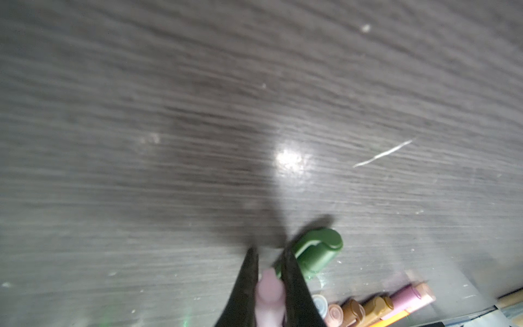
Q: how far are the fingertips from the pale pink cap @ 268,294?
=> 1.8 cm
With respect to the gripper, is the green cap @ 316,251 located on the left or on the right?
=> right
